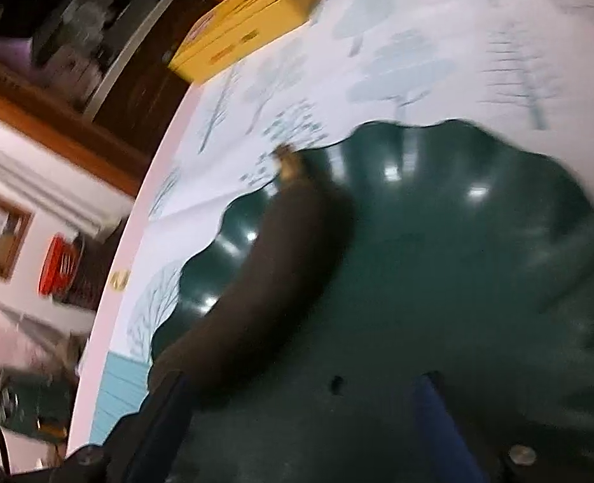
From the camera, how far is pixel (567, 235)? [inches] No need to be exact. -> Approx. 4 in
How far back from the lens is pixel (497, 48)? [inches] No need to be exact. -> Approx. 7 in
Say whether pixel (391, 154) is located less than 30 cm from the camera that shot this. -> Yes
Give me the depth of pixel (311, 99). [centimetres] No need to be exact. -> Approx. 27 cm
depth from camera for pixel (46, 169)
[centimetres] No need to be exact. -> Approx. 107 cm
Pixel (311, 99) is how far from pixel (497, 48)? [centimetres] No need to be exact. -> Approx. 14 cm
